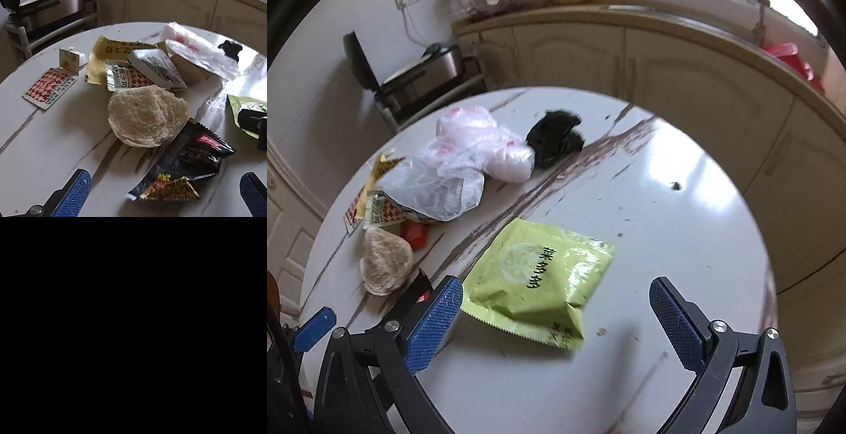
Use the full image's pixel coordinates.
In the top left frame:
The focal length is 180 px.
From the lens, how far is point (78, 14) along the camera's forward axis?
861mm

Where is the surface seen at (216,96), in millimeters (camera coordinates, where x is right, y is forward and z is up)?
(128, 267, 20)

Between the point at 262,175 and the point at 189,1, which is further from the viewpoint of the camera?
the point at 189,1

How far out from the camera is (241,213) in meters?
0.150

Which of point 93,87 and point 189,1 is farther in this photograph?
point 189,1

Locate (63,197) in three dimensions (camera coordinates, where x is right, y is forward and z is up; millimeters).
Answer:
(-37, 81, -43)

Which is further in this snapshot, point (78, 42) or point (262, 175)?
point (78, 42)

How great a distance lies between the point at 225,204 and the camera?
0.160 meters

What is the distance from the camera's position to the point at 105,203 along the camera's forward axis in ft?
0.555

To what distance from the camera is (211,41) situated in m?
0.397

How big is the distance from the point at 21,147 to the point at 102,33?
315 mm

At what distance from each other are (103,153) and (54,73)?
193 millimetres

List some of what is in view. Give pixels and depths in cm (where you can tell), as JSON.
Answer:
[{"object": "black wrapper", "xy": [186, 162]}, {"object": "round bench", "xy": [20, 165], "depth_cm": 19.6}, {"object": "bread", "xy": [146, 116]}]

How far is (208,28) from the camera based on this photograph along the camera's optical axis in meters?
0.707

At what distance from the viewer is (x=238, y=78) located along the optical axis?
0.982ft

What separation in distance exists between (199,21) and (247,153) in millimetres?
695

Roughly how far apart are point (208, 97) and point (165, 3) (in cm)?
68.5

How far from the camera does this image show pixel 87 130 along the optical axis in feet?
0.753
